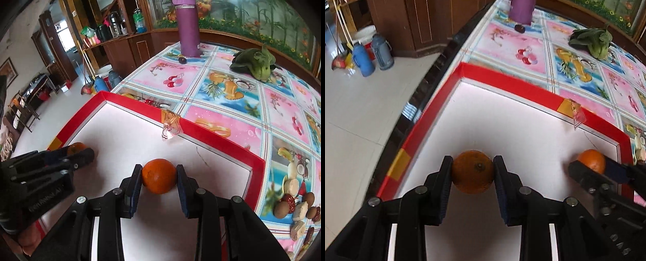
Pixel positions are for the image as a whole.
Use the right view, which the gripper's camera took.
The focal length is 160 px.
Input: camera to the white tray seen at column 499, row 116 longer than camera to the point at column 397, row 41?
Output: Nope
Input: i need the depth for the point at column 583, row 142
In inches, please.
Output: Roughly 6.8 in
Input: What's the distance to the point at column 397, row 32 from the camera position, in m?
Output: Roughly 1.014 m
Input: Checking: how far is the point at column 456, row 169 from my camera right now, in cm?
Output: Roughly 10.5 cm
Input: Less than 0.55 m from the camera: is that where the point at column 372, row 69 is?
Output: Nope
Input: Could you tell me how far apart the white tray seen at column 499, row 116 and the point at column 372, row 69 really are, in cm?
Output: Roughly 155.1 cm
